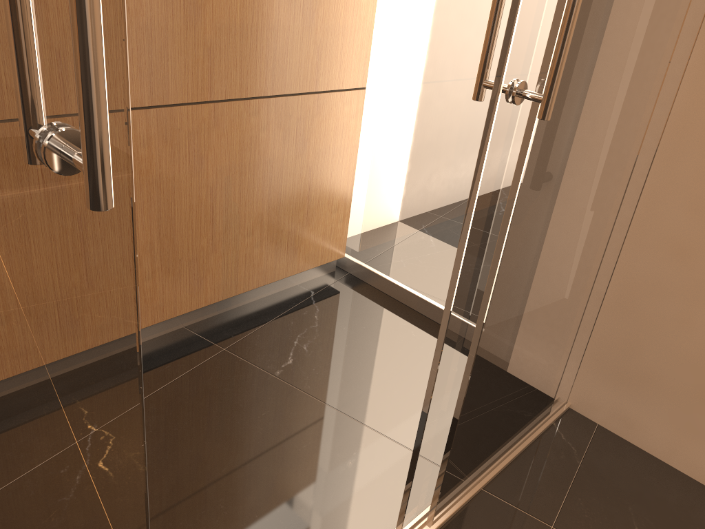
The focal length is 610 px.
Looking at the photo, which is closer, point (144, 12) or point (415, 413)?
point (144, 12)

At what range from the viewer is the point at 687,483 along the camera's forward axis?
2.07 metres

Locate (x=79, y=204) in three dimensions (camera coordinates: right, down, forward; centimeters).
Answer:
(-28, -6, 63)

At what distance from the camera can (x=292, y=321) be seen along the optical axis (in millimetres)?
2660

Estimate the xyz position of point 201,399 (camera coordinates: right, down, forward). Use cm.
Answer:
(-53, 48, 214)

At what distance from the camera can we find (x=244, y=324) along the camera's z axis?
8.51 feet

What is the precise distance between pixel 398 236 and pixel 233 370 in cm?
100

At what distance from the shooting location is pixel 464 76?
2.38 m

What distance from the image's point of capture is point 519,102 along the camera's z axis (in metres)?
1.19

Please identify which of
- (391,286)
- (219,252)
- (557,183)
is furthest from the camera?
(391,286)

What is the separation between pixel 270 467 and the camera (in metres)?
1.91

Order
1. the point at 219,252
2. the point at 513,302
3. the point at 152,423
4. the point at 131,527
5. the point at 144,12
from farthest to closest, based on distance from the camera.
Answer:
1. the point at 219,252
2. the point at 152,423
3. the point at 144,12
4. the point at 513,302
5. the point at 131,527

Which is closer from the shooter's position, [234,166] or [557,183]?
[557,183]

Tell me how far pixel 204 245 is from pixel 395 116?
100cm

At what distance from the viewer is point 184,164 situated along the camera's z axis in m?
2.14

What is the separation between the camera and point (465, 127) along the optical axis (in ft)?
7.99

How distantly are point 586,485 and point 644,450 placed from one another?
0.34 metres

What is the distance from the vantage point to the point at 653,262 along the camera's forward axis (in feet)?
6.56

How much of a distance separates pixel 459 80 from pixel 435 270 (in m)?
0.82

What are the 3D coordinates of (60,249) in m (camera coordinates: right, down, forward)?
(-0.30, -0.02, 0.63)

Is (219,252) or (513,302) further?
(219,252)

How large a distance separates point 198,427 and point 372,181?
1.38 meters

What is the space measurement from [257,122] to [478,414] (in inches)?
52.7
